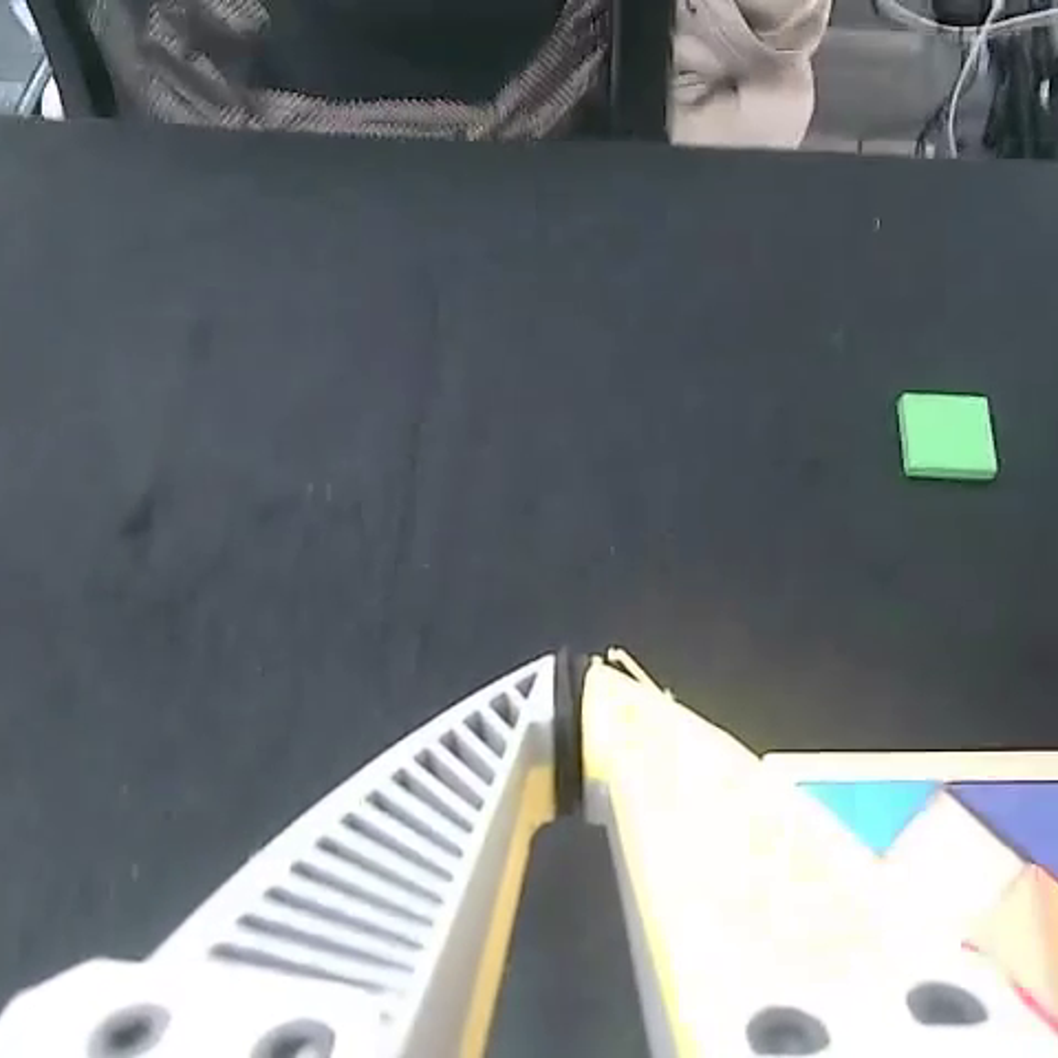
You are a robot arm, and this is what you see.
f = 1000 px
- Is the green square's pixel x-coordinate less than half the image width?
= no
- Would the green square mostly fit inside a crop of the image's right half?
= yes
